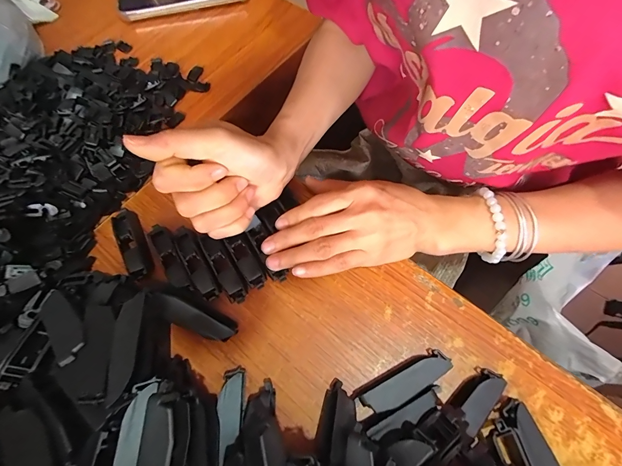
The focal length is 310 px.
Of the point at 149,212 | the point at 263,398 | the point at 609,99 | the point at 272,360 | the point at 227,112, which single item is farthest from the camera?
the point at 227,112

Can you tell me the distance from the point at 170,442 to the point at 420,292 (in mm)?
201

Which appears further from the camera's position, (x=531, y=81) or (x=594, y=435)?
(x=594, y=435)

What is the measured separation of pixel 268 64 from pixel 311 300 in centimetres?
27.9

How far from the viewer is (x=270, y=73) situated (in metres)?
0.358

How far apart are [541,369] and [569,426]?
1.51 inches

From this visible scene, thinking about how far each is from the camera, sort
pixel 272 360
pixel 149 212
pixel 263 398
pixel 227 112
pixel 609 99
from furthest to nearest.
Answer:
pixel 227 112
pixel 149 212
pixel 272 360
pixel 263 398
pixel 609 99

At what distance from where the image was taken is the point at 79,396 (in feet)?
0.576

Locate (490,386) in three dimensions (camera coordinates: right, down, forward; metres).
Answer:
(0.125, 0.107, 0.215)

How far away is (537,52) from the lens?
0.151 m

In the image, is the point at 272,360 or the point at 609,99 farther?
the point at 272,360

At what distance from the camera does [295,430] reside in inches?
8.82

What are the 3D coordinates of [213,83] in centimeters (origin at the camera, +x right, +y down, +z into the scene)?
(-11.3, -17.3, 35.4)

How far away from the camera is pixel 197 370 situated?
0.241m

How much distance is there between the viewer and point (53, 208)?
26.8 cm

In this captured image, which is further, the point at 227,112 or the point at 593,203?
the point at 227,112

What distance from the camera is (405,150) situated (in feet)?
0.917

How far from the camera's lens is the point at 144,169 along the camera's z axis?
306mm

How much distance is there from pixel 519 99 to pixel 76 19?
0.525 metres

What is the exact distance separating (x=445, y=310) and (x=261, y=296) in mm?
152

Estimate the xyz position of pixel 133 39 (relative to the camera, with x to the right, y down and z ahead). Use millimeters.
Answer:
(-223, -243, 387)

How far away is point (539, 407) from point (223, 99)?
1.318 ft

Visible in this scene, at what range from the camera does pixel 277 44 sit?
0.373 m
